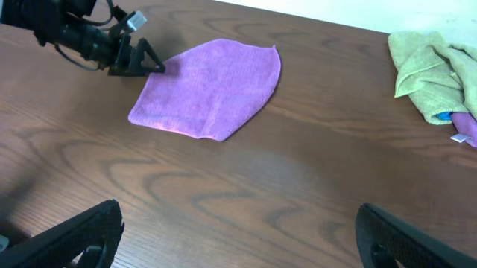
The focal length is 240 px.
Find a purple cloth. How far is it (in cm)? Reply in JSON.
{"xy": [201, 99], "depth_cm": 53.7}
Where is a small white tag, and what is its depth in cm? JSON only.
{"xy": [459, 138], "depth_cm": 45.9}
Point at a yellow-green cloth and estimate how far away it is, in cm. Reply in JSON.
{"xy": [436, 63], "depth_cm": 48.9}
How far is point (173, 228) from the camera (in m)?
0.41
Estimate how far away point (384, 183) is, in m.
0.44
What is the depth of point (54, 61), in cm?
61.4
